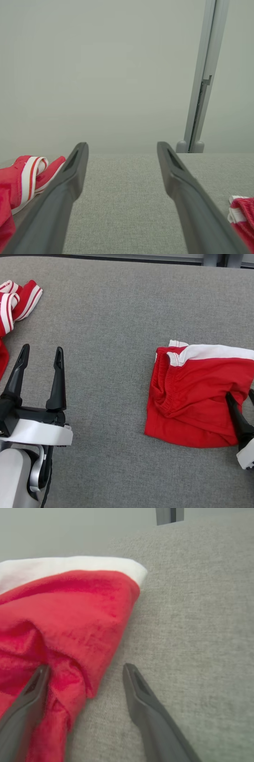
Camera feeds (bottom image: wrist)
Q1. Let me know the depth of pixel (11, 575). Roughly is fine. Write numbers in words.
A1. Thirteen centimetres

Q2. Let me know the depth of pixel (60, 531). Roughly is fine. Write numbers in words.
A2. Sixty-one centimetres

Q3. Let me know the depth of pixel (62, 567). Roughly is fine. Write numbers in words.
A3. Thirteen centimetres

